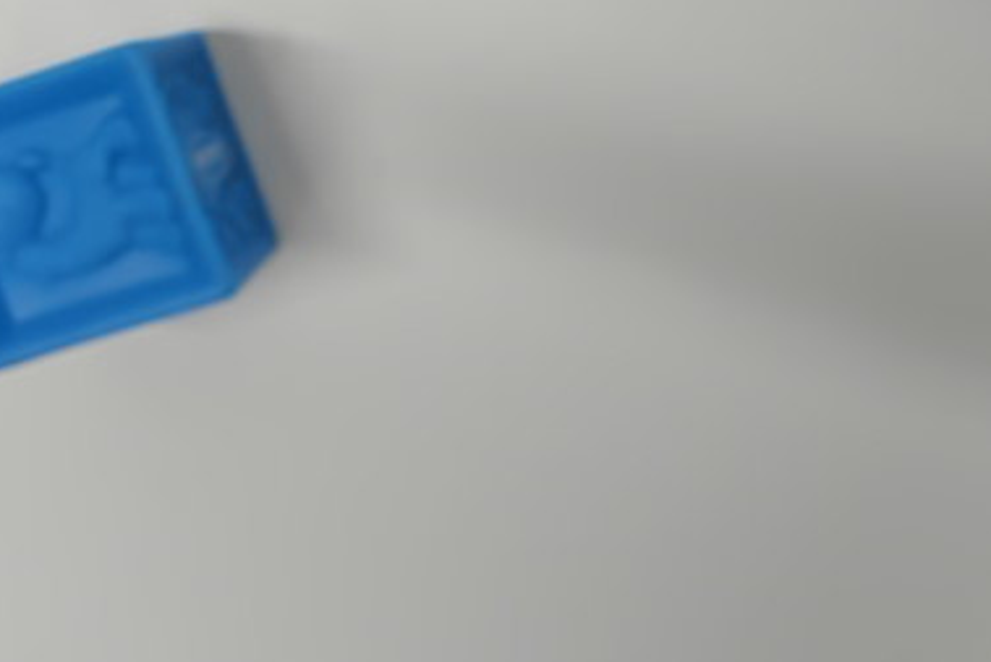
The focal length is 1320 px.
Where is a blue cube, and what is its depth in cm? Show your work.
Pixel: (84, 192)
Edge pixels: (43, 70), (127, 326)
Span in the image = √((127 − 43)² + (326 − 70)²) = 269 px
Real span ≈ 5.3 cm
Distance from the camera = focal length × real span ÷ span in the image = 1320 × 5.3 ÷ 269 = 26.0 cm
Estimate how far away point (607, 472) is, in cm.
33.1
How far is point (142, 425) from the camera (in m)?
0.330
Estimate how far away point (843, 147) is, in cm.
31.2
